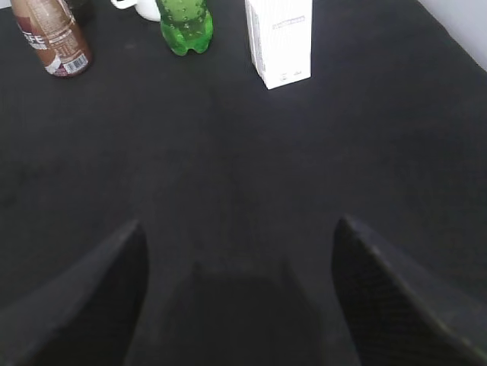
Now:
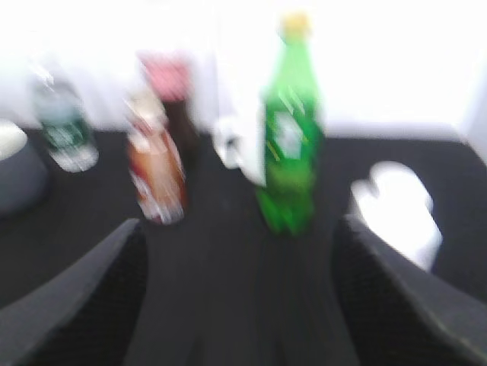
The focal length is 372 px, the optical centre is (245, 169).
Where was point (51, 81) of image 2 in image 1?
out of view
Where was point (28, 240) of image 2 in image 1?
out of view
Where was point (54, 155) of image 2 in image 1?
out of view
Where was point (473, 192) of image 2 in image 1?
out of view
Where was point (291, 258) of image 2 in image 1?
[200, 71]
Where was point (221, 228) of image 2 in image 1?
[130, 66]
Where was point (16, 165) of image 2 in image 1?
out of view
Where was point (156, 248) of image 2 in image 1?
[72, 97]
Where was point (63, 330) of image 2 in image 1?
on the gripper
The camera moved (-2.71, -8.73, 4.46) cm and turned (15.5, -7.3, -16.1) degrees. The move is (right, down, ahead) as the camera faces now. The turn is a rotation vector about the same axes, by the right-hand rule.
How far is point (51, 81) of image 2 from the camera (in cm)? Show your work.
Same point in image 1: out of view, so can't triangulate
Estimated depth: about 47.5 cm
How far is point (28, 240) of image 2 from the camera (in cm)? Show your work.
Same point in image 1: out of view, so can't triangulate
Estimated depth: about 39.7 cm
